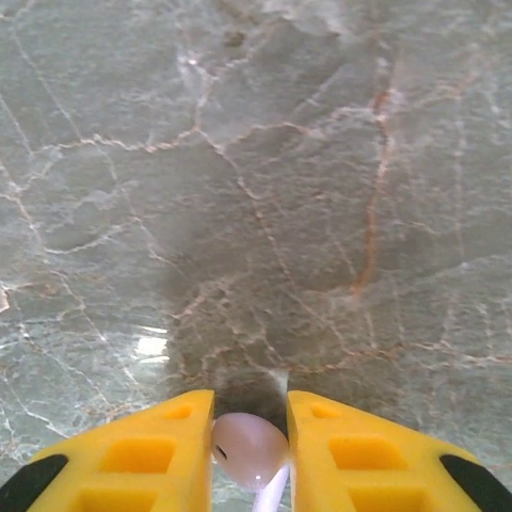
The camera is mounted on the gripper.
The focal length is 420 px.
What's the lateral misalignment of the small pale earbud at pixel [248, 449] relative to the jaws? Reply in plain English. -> Measured left/right from the fingertips, the small pale earbud at pixel [248, 449] sits 0.1 cm to the left.
